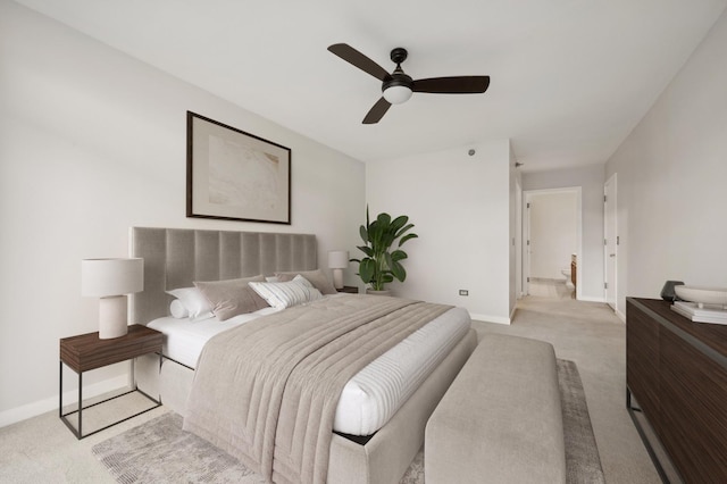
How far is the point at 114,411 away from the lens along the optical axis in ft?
6.54

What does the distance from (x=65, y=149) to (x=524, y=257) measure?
6996 millimetres

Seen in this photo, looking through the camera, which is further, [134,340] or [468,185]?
[468,185]

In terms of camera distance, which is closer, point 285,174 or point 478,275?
point 285,174

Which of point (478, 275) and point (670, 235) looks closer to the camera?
point (670, 235)

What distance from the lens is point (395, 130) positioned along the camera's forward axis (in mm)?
3822

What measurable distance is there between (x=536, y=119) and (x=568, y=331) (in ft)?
8.83

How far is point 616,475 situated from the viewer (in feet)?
4.74

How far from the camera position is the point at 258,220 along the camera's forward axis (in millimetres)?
3336

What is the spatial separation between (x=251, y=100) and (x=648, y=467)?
4028 millimetres

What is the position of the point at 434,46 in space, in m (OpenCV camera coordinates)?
(0.53, -1.46, 2.16)

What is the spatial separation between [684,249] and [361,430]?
2.94 meters

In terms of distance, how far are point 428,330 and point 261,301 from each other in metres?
1.45

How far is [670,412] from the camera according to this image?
131 centimetres

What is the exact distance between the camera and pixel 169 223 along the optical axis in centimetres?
260

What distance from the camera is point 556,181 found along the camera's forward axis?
597 centimetres

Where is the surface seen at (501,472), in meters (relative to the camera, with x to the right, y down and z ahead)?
(0.50, 0.84, 1.06)

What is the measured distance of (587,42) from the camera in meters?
2.12

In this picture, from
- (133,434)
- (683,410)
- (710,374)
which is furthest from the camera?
(133,434)

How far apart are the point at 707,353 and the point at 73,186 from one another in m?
3.55

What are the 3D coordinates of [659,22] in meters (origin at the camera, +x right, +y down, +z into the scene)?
(1.97, -1.46, 1.93)

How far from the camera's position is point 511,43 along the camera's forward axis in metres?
2.15

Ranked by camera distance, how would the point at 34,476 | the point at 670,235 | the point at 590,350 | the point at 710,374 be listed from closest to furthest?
1. the point at 710,374
2. the point at 34,476
3. the point at 670,235
4. the point at 590,350
